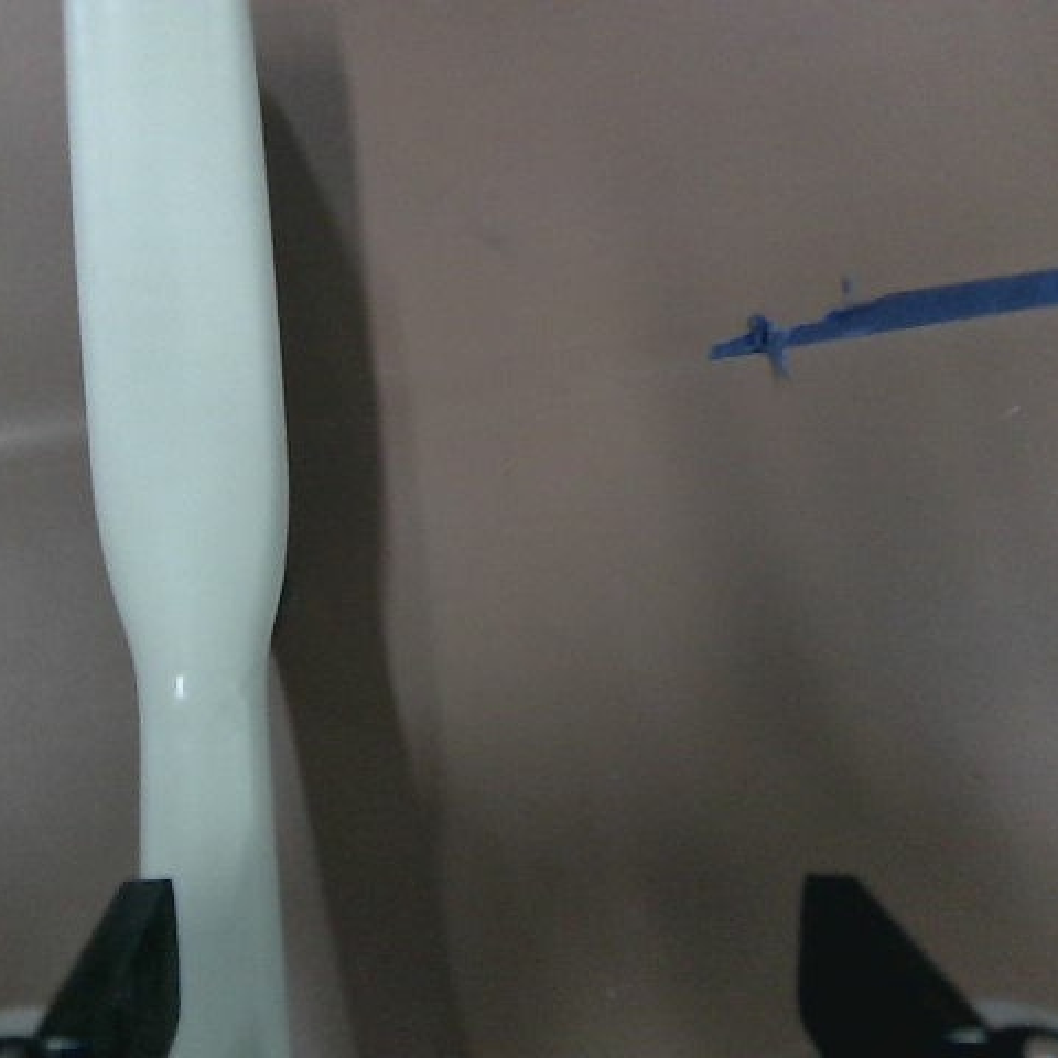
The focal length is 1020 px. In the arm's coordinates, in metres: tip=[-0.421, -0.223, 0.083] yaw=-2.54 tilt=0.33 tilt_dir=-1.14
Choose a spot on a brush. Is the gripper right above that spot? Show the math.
Brush: pixel (181, 441)
Spot straight below the gripper: (453, 849)
Offset right in the picture ≈ -0.056 m
Offset up in the picture ≈ 0.083 m
Picture right, in the arm's axes = (cos(yaw), sin(yaw)) = (cos(-2.54), sin(-2.54)) = (-0.824, -0.566)
Picture up, in the arm's axes = (-sin(yaw), cos(yaw)) = (0.566, -0.824)
Move = offset right · picture right + offset up · picture up = -0.056 · (-0.824, -0.566) + 0.083 · (0.566, -0.824) = (0.093, -0.037) m
Target = tip + move = (-0.421, -0.223) + (0.093, -0.037) = (-0.328, -0.260) m
Length of the move = √(0.093² + (-0.037)²) = 0.100 m
Lined up (within 0.02 m)? 0.100 ≥ 0.02, so no
